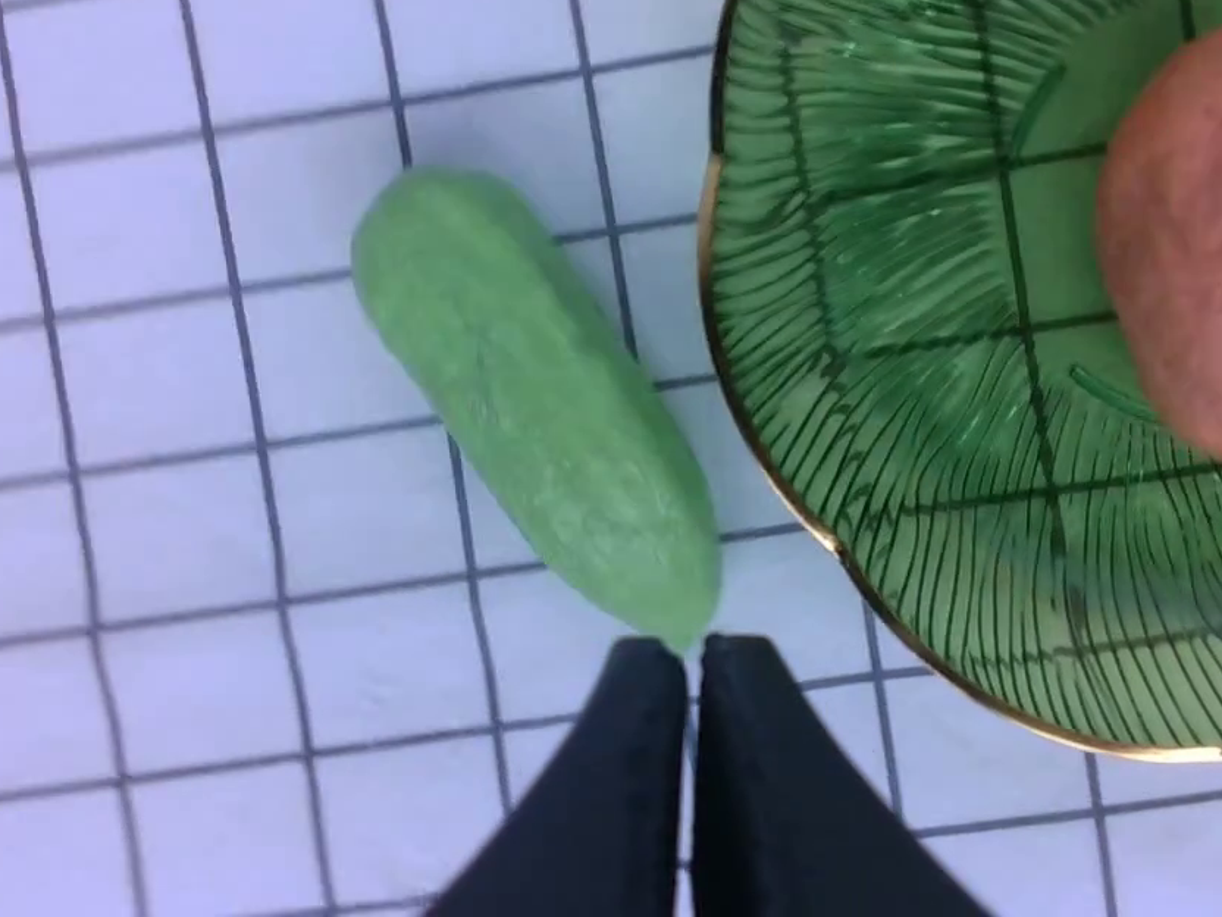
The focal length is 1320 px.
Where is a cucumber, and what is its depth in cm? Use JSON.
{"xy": [488, 319], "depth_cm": 28.2}
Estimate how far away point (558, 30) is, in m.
0.325
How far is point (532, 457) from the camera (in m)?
0.284
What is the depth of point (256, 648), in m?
0.333
